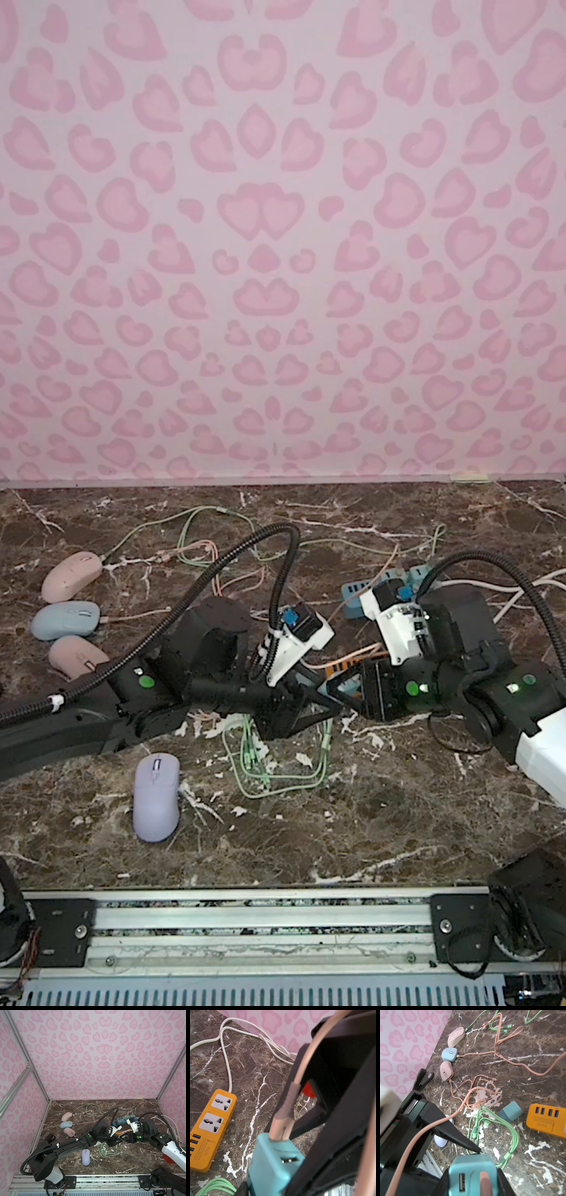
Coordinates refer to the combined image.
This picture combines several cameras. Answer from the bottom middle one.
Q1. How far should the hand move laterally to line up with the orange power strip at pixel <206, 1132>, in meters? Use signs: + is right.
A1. -0.13

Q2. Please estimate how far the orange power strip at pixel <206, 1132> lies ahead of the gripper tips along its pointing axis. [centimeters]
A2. 13

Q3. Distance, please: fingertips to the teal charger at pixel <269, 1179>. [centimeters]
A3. 3

